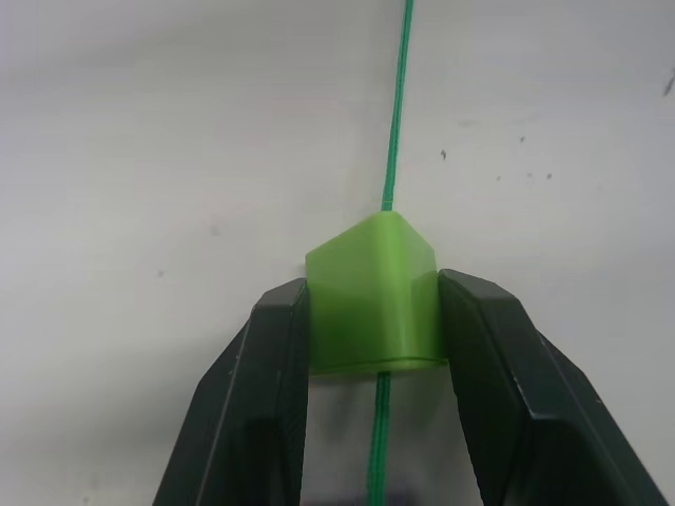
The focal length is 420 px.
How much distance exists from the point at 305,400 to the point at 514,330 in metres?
0.042

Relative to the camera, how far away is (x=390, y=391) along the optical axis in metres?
0.094

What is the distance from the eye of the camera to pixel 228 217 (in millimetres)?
120

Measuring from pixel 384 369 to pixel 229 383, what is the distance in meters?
0.031

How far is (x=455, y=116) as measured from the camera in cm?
12.2

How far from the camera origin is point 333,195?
11.8cm

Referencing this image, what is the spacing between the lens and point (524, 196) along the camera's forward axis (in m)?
0.114

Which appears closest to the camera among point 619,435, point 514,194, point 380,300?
point 619,435

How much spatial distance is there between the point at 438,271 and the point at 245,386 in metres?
0.063

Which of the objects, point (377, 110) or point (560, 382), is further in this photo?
point (377, 110)

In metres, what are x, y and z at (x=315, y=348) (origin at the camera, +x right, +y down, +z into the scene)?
(-0.005, 0.021, 0.092)

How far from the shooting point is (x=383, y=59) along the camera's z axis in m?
0.131

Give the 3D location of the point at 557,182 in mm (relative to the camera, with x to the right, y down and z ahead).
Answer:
(61, -19, 114)

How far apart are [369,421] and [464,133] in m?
0.083

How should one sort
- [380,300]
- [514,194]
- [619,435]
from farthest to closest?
[514,194]
[380,300]
[619,435]

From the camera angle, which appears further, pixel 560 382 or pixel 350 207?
pixel 350 207

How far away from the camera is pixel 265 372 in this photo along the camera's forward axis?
64 mm

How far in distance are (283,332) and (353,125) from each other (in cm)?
7.6

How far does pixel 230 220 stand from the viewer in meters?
0.120

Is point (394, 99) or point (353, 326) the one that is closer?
point (353, 326)

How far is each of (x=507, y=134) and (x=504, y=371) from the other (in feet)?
0.267

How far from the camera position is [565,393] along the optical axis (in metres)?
0.060

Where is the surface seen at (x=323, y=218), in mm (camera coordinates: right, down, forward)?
(-4, -9, 116)
